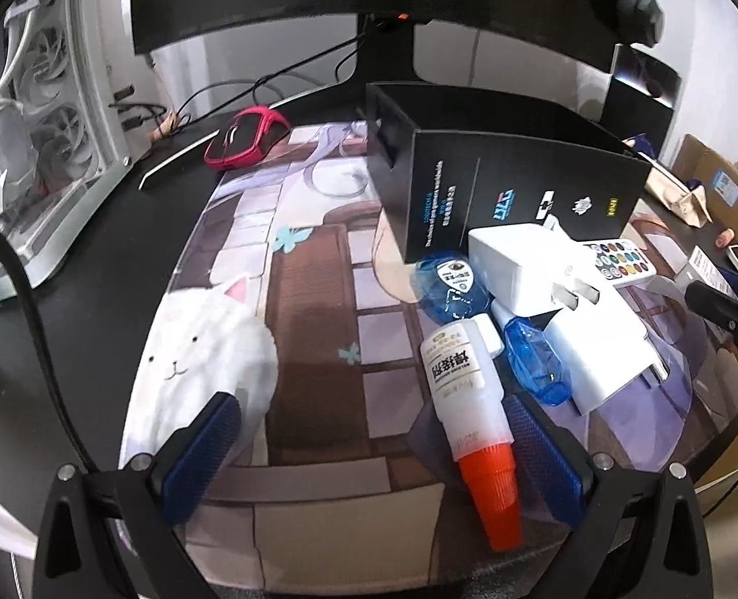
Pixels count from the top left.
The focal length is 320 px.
the orange cap at (491, 492) compared to the illustrated desk mat at (313, 290), nearer: The orange cap.
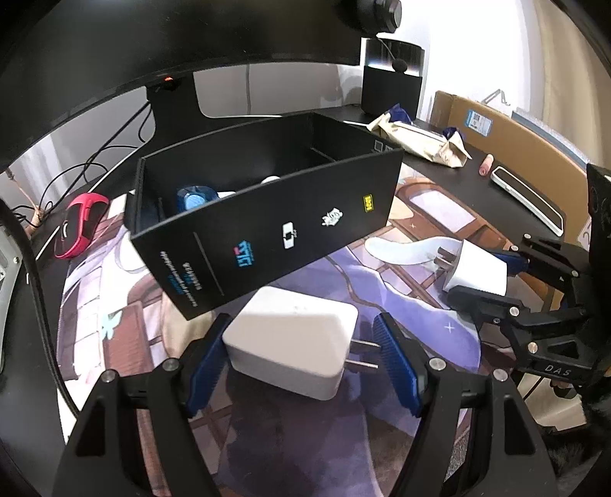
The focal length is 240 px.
the white charger at (292, 347) compared to the box at (267, 225), nearer: The white charger.
